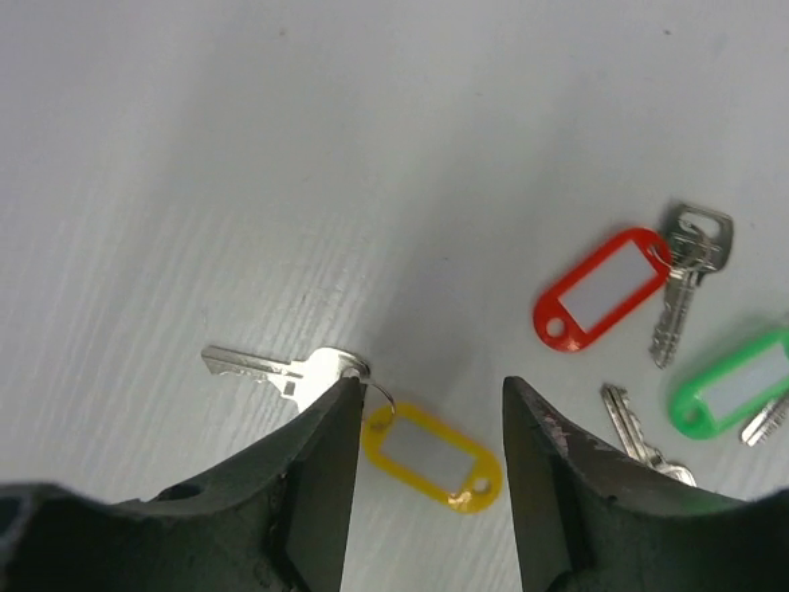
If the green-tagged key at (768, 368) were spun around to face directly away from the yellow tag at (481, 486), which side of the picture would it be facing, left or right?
right
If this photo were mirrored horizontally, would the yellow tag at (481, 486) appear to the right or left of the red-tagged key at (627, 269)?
right
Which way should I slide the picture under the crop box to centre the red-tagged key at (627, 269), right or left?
left
